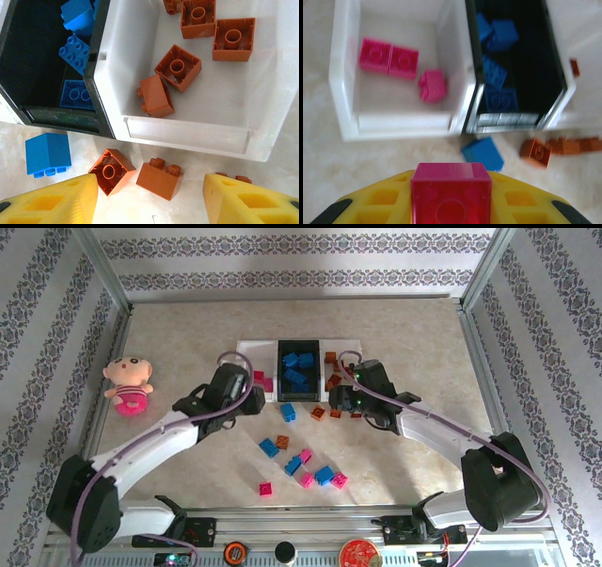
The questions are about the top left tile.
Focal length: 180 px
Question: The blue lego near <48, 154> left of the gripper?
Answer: Yes

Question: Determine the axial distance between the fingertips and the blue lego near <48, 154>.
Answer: Around 85 millimeters

